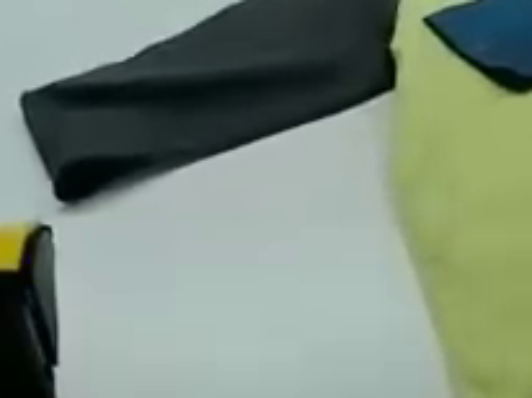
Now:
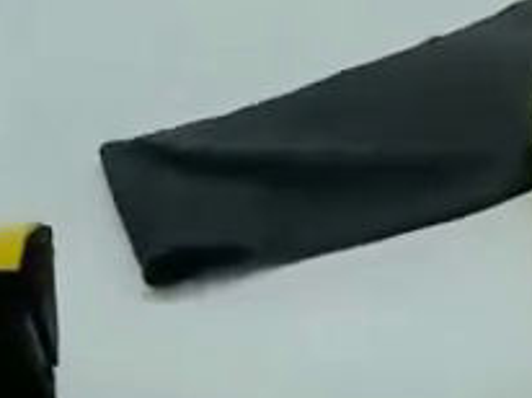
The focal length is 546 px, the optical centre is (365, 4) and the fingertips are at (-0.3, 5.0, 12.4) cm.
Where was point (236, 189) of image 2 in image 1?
[130, 112]
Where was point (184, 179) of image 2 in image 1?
[87, 110]
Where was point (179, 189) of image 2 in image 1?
[83, 118]
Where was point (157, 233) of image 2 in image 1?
[63, 154]
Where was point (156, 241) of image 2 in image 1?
[62, 160]
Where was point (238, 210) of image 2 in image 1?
[132, 128]
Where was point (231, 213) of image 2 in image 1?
[125, 131]
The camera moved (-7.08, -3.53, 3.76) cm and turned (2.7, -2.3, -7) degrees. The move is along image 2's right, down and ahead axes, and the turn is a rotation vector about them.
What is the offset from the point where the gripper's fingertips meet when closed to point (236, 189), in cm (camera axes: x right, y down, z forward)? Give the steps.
Match in image 1: (130, 112)
Lens distortion: too large to triangulate
Depth ≈ 26.9 cm
Right of the camera ≈ -6.8 cm
Down from the camera ≈ 9.7 cm
Offset = (right, down, depth) − fingertips = (-6.8, 9.7, 26.9) − (-0.3, 5.0, 12.4) = (-6.5, 4.7, 14.5) cm
Is that point where the fingertips would close? no
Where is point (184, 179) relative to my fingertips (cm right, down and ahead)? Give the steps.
Match in image 1: (87, 110)
Lens distortion: too large to triangulate
Depth ≈ 26.8 cm
Right of the camera ≈ -9.6 cm
Down from the camera ≈ 9.3 cm
Offset = (right, down, depth) − fingertips = (-9.6, 9.3, 26.8) − (-0.3, 5.0, 12.4) = (-9.3, 4.3, 14.4) cm
Is that point where the fingertips would close? no
